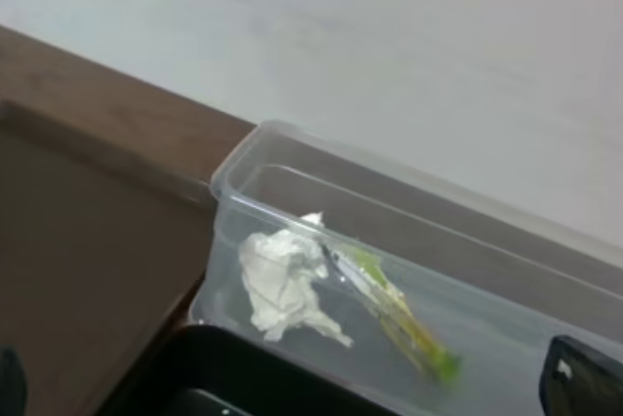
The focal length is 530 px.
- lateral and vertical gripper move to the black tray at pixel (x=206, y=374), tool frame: 1.5 inches to the left, then 5.5 inches down
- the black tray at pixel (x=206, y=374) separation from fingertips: 8.2 inches
